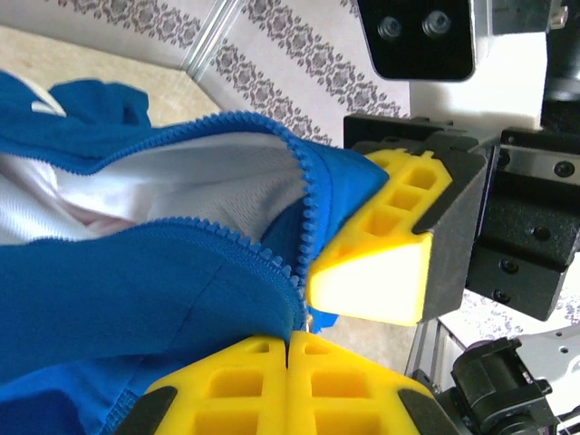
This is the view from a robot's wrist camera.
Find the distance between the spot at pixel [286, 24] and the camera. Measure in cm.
Close to 72.7 cm.

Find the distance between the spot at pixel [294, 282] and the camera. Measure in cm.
Close to 9.8 cm.

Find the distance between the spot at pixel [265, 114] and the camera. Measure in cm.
Close to 78.7 cm.

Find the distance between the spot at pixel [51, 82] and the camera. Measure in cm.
Close to 45.3 cm.

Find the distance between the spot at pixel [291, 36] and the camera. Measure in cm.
Close to 72.8 cm.

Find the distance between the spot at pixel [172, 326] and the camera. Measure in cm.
Close to 8.8 cm.

